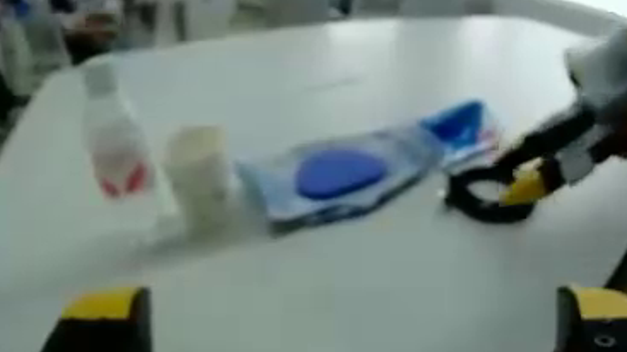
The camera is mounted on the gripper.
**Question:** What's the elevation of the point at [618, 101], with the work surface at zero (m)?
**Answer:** 0.152

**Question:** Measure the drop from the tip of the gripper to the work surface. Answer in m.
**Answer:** 0.131

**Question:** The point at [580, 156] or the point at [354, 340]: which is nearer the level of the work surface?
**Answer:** point at [354, 340]

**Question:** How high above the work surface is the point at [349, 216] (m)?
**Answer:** 0.000

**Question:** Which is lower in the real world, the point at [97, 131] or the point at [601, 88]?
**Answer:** point at [97, 131]

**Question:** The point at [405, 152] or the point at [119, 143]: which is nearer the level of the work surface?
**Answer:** point at [405, 152]

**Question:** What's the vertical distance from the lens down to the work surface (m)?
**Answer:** 0.234

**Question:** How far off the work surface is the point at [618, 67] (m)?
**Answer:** 0.181

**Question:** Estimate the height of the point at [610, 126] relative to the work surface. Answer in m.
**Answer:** 0.126

